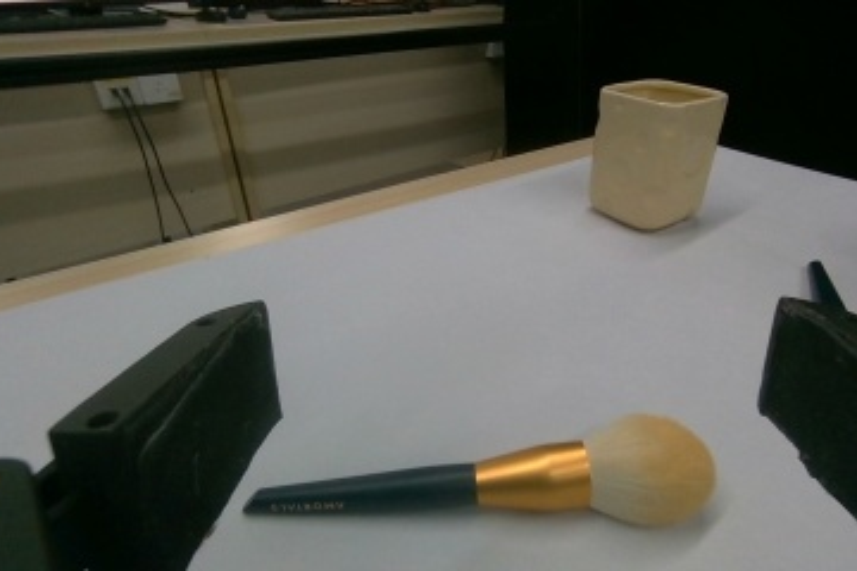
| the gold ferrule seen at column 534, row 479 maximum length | 4.5 centimetres |
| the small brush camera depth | 19.8 centimetres |
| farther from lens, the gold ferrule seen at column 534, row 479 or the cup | The cup |
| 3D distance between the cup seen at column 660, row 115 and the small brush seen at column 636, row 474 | 28.8 centimetres |
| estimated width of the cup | 9.7 centimetres |
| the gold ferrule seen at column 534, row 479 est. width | 2.4 centimetres |
